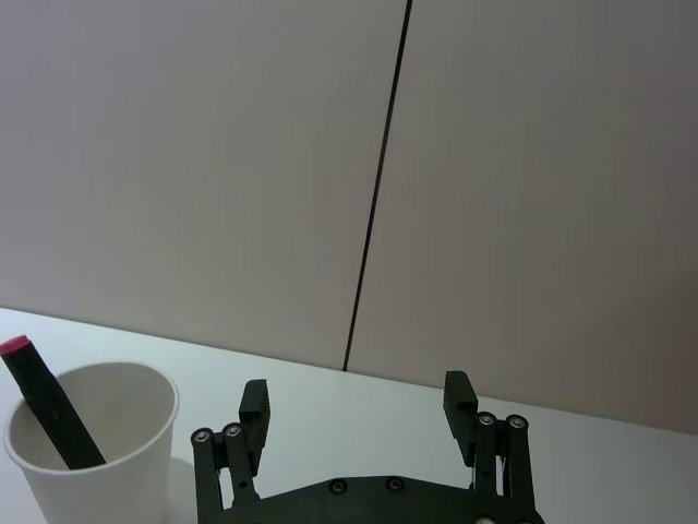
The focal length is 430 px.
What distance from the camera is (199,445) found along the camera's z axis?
0.461ft

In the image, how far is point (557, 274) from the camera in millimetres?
409

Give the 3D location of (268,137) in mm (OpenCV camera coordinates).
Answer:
(-70, -112, 384)

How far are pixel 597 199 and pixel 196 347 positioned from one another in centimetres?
43.5

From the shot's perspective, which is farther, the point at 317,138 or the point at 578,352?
the point at 578,352

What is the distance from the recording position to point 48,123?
0.398 m

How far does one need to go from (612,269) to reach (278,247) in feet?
1.050

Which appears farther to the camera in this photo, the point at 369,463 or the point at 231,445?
the point at 369,463

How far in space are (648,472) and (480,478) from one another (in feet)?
1.343

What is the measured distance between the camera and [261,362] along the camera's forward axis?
0.482m

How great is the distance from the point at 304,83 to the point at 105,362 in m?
0.263

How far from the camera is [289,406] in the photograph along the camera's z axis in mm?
430

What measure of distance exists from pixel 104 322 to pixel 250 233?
0.721ft

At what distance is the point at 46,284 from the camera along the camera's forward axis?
1.571ft

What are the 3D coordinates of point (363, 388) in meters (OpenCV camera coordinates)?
(0.018, 0.138, 0.470)

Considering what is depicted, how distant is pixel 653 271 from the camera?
0.396 metres

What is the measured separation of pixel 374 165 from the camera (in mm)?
385

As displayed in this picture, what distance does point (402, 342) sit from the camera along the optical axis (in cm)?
46.4

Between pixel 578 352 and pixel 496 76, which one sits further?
pixel 578 352

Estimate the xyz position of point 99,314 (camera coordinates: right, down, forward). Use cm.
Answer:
(-28.4, 6.0, 49.0)

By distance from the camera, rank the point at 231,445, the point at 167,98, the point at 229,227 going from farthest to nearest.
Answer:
the point at 229,227 → the point at 167,98 → the point at 231,445

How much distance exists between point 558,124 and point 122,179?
400mm

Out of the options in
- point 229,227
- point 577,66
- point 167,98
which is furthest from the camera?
point 229,227
